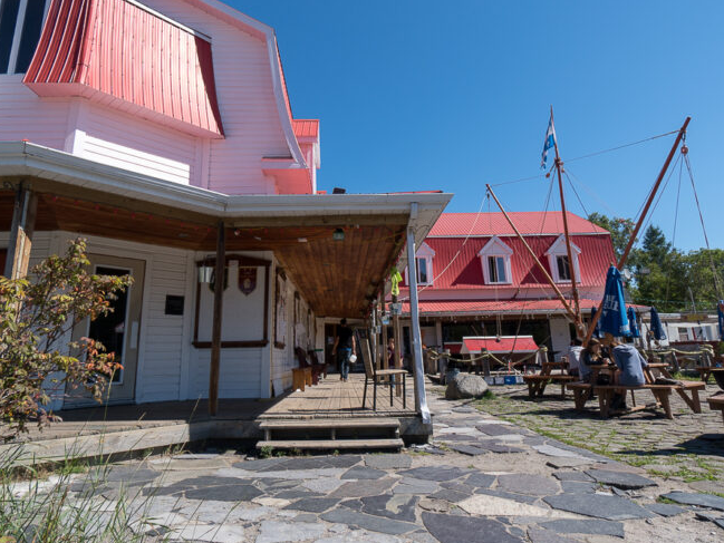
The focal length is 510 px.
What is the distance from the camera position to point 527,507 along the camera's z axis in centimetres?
416

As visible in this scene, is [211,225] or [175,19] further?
[175,19]

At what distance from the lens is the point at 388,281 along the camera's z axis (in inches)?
609

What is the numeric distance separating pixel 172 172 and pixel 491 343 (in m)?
13.8

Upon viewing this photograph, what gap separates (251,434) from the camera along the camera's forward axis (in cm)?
678

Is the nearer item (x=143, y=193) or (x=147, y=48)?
(x=143, y=193)

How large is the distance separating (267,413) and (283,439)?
1.60ft

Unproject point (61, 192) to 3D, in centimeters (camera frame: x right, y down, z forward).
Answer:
(-356, -95, 586)

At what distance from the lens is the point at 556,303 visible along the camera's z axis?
23.9 meters

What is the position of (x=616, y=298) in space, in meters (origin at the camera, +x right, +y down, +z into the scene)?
(5.21, 0.52, 10.60)

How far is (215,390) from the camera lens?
693cm

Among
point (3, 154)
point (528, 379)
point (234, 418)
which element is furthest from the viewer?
point (528, 379)

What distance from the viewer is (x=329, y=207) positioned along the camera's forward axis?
7.00 meters

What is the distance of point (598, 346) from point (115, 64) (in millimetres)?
11382

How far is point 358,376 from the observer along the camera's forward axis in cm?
2070

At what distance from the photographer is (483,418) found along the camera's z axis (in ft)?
30.8

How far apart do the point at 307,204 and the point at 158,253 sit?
3.68 m

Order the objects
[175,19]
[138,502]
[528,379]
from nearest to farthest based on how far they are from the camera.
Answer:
[138,502] → [175,19] → [528,379]

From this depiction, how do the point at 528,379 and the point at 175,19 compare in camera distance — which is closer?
the point at 175,19

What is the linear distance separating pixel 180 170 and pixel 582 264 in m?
22.1

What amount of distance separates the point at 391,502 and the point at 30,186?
5.06 meters

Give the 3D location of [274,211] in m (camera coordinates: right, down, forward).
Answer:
(-1.23, -0.86, 7.06)

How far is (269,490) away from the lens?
4.80m
